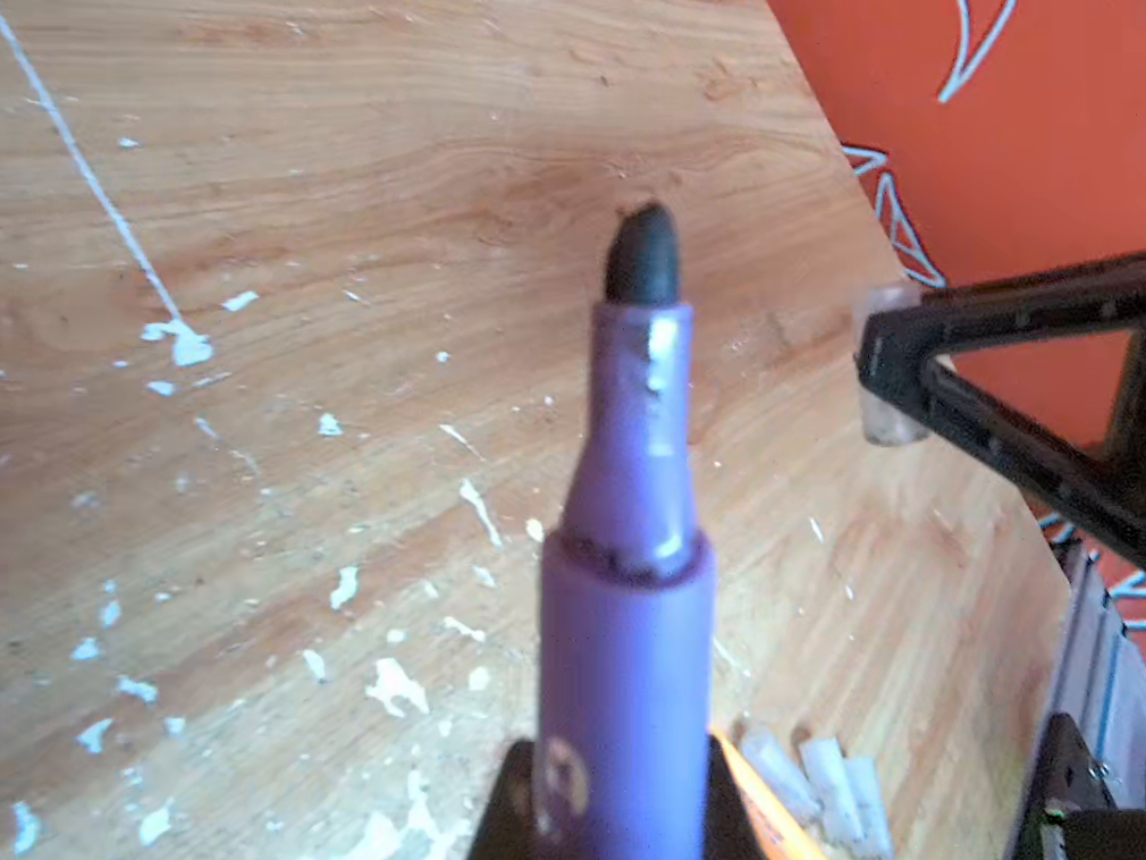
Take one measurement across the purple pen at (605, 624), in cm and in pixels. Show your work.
Physical span ≈ 1.4 cm
Edges: (541, 622), (713, 629)
Span in pixels = √((713 − 541)² + (629 − 622)²) = 172 px
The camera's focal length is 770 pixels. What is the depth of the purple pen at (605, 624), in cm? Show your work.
Depth = focal length × physical span ÷ span in pixels = 770 × 1.4 ÷ 172 = 6.3 cm
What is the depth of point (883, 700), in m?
0.371
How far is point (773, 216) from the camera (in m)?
0.493
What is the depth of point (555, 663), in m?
0.062
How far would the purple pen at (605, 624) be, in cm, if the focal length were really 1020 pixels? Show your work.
Depth = focal length × physical span ÷ span in pixels = 1020 × 1.4 ÷ 172 = 8.3 cm
